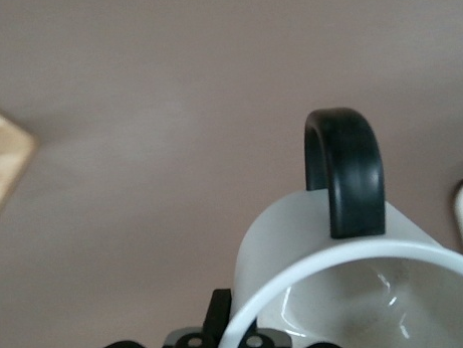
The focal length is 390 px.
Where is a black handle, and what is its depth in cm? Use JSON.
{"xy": [345, 175], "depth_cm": 11.1}
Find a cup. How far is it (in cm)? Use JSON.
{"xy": [280, 254], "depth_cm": 12.3}
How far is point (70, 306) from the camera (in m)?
0.508
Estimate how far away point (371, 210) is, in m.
0.112
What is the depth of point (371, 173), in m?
0.112
